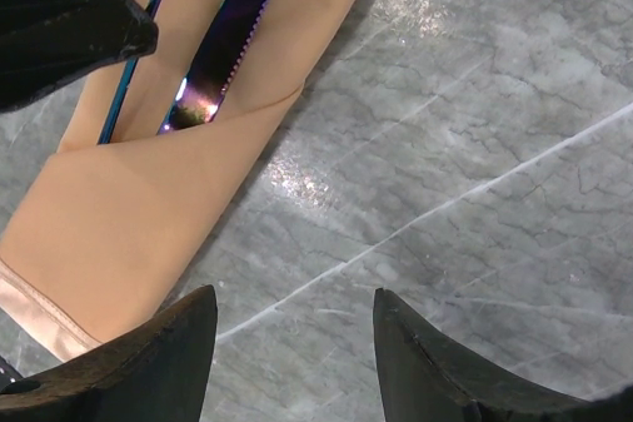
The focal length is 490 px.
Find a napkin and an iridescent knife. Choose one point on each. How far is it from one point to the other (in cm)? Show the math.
Napkin: pixel (106, 229), depth ≈ 23.5 cm
Iridescent knife: pixel (227, 41), depth ≈ 20.2 cm
Offset across the image ≈ 9.9 cm
Depth offset = 23.5 - 20.2 = 3.3 cm
Total distance = √(offset across the image² + depth offset²) = √(9.9² + 3.3²) = 10.4 cm
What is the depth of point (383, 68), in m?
0.199
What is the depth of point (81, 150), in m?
0.231
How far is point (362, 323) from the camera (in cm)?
22.6
